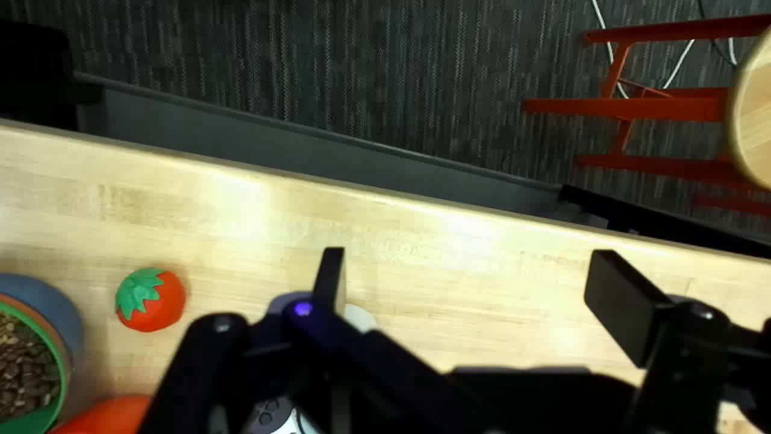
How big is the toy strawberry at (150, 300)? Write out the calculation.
Real size ~ 4.8 cm
Endpoints: (150, 267), (150, 331)
Apparent size = 331 - 267 = 64 px
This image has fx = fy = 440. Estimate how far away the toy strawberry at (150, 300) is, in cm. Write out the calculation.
Distance = focal length * real size / apparent size = 440 * 4.8 / 64 = 33.0 cm
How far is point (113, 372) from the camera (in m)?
0.361
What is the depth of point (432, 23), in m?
1.288
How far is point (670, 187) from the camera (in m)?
1.571
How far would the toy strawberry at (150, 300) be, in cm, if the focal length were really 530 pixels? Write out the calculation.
Distance = focal length * real size / apparent size = 530 * 4.8 / 64 = 39.8 cm
